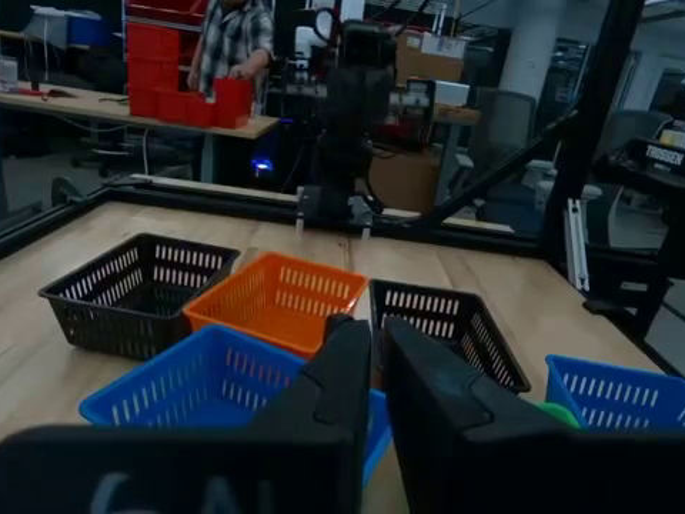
Where, right or left, would the blue basket near (x=618, y=399) be in a top-bottom flipped copy of the picture?
[a] left
[b] right
=> [b] right
If this photo were cropped to just its right half, would most of the blue basket near (x=618, y=399) survive the crop?
[a] yes
[b] no
=> [a] yes
